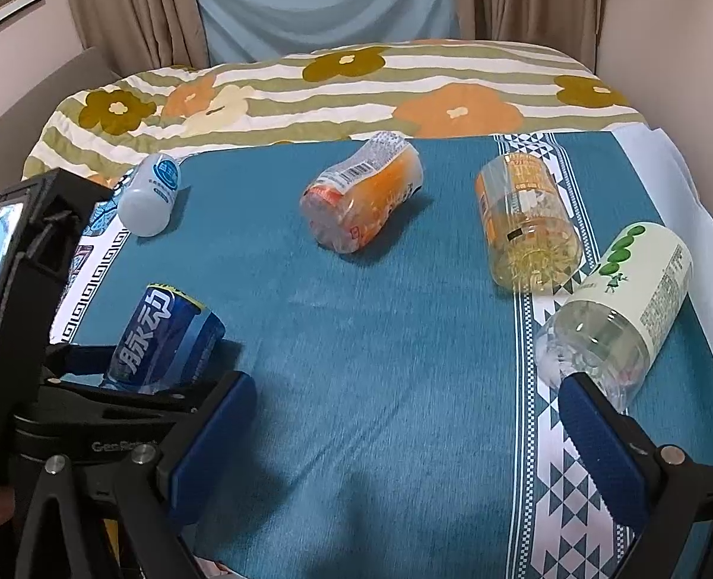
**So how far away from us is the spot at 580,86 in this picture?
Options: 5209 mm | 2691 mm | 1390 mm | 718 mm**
718 mm

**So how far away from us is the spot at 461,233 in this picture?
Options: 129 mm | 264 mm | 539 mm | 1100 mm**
264 mm

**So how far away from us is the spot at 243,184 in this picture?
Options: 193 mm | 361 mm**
361 mm

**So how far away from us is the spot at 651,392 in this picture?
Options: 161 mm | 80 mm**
161 mm

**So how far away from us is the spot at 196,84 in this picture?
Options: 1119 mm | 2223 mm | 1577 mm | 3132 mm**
1119 mm

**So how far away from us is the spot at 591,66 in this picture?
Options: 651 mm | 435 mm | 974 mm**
974 mm

